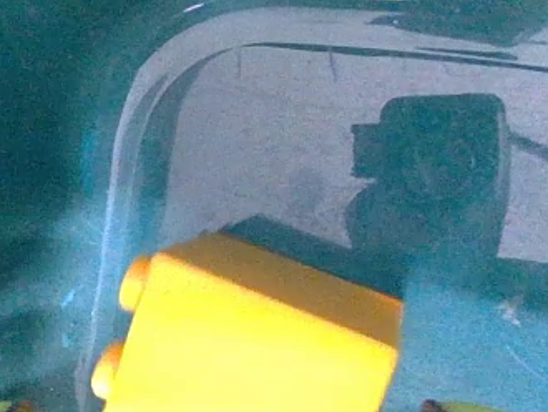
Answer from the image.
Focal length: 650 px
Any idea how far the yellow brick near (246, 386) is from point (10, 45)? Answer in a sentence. The straight-line distance between the yellow brick near (246, 386) and point (10, 45) is 6.2 cm.
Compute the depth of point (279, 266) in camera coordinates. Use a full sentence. The distance between the camera and point (279, 266) comes out to 11.5 cm.
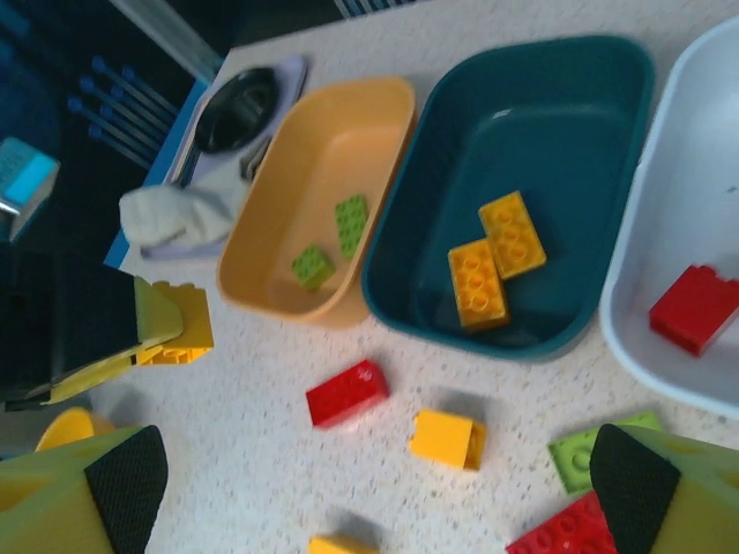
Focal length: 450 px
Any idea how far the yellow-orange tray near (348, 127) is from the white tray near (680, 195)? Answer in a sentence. The straight-line distance between the yellow-orange tray near (348, 127) and the white tray near (680, 195) is 31.8 cm.
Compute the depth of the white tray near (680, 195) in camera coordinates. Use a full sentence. The distance between the camera and the white tray near (680, 195) comes out to 30.6 cm.
